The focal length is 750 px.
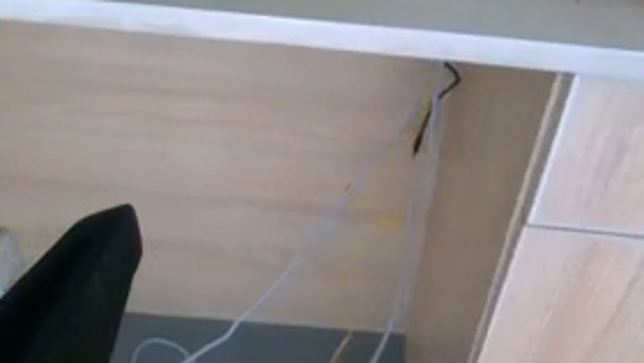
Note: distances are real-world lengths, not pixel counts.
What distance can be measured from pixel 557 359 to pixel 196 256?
2.499ft

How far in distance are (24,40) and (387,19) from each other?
716mm

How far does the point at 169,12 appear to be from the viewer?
450 mm

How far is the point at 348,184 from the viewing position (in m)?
1.136

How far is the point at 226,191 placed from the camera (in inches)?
46.15

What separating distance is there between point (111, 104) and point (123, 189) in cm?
16.4

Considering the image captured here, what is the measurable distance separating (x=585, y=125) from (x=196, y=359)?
1023 mm

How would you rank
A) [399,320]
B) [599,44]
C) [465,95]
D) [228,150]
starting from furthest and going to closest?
[399,320] → [228,150] → [465,95] → [599,44]

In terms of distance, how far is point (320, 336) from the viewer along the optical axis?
136.4 centimetres

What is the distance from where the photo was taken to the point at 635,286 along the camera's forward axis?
0.569 m

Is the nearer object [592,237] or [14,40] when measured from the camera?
[592,237]

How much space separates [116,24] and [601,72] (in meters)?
0.284

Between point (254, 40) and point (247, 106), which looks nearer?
point (254, 40)

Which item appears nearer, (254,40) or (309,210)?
(254,40)

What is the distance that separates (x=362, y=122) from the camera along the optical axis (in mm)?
1056

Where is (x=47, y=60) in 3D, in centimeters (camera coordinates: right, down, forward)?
(-35.5, -15.4, 104.0)

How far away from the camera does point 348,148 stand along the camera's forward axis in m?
1.086

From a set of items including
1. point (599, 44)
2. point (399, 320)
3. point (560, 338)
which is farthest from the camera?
point (399, 320)

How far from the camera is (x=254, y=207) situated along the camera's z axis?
46.82 inches

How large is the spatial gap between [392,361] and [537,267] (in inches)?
31.97

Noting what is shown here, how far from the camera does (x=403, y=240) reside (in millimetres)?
1202

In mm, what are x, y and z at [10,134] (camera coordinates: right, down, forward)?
(-442, -63, 1132)

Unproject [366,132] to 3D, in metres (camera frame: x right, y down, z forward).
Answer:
(0.066, -0.065, 1.064)
